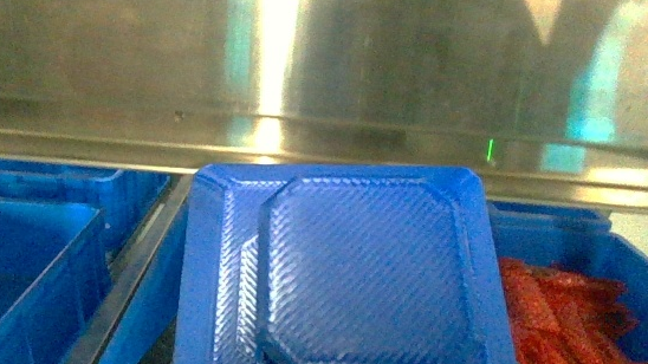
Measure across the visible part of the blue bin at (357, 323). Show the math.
Actual span: about 4.3 cm
Endpoints: (179, 323), (506, 323)
Apparent span = 506 - 179 = 327 px
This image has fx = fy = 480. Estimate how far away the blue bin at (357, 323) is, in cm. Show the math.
Distance = focal length * actual span / apparent span = 480 * 4.3 / 327 = 6.3 cm
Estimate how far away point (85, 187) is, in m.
0.924
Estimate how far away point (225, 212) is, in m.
0.066
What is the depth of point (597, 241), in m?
0.874
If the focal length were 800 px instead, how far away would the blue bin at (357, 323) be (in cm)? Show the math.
Distance = focal length * actual span / apparent span = 800 * 4.3 / 327 = 10.5 cm
